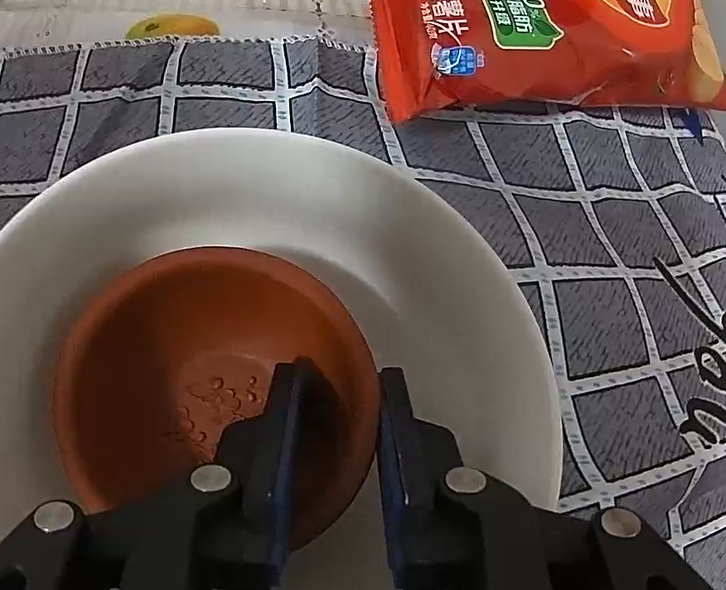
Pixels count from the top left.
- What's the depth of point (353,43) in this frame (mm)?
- Around 191mm
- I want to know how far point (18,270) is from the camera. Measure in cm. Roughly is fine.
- Around 9cm
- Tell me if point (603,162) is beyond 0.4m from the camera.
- No
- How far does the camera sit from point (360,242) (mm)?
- Around 116mm
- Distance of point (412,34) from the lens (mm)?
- Around 161mm
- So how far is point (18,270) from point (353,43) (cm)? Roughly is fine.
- Around 16cm
